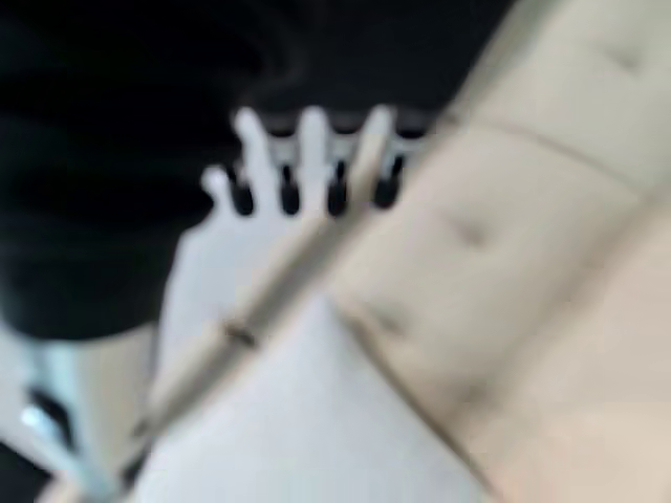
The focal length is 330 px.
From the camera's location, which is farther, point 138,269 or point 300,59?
point 138,269

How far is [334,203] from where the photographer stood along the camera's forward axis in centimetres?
21.0

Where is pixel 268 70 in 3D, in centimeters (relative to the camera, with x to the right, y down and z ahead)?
(-1.1, -4.1, 6.9)

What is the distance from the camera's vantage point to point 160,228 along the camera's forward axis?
100 mm

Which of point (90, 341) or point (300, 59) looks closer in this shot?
point (300, 59)

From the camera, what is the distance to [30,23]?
0.06m

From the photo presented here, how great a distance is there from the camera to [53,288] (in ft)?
0.36

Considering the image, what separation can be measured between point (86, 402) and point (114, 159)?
133 mm

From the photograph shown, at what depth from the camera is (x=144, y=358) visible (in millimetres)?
157

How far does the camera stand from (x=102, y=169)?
0.08m

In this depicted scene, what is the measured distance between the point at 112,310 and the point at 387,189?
132 millimetres

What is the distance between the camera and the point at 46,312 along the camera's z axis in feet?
0.37

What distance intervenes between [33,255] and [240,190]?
0.10 meters

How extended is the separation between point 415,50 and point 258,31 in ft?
0.12

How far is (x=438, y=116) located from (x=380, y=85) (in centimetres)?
2.2

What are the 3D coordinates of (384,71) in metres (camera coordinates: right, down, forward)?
(0.016, -0.047, 0.080)

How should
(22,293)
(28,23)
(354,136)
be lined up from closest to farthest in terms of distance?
(28,23)
(22,293)
(354,136)

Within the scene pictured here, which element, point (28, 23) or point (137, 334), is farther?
point (137, 334)

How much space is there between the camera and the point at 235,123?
0.09m

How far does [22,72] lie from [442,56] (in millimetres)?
91

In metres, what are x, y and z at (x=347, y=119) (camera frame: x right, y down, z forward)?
(0.009, -0.047, 0.106)

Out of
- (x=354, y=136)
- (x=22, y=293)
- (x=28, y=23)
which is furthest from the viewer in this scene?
(x=354, y=136)

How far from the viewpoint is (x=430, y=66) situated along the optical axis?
8.0 centimetres
